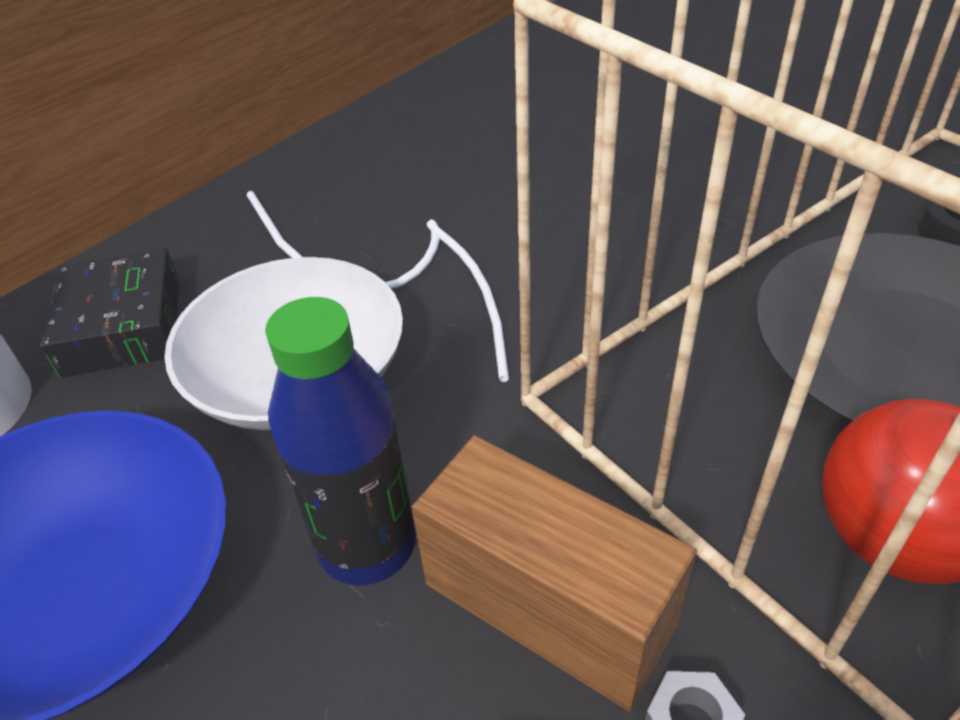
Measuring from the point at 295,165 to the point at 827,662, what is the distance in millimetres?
500

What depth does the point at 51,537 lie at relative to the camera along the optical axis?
15.77 inches

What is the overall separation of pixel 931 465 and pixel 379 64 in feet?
2.882

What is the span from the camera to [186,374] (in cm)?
44.5

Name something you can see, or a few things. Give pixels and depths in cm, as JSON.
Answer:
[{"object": "block", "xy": [553, 567], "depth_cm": 30.7}]

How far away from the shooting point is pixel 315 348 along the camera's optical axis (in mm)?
284

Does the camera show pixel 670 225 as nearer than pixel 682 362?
No

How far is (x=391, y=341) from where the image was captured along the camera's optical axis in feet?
1.490

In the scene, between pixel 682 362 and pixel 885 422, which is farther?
pixel 885 422

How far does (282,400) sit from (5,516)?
19.5 centimetres

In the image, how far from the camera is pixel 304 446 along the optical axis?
1.008 feet

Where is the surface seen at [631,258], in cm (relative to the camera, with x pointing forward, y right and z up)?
(53.7, 10.0, 6.7)

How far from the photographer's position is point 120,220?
81.2cm

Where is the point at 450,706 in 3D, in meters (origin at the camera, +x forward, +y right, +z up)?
(0.337, -0.012, -0.144)

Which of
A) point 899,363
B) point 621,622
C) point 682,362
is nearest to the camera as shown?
point 621,622

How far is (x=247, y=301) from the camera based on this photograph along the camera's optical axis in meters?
0.492

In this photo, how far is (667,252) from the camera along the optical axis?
1.769 feet

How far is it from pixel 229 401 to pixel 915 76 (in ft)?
2.027
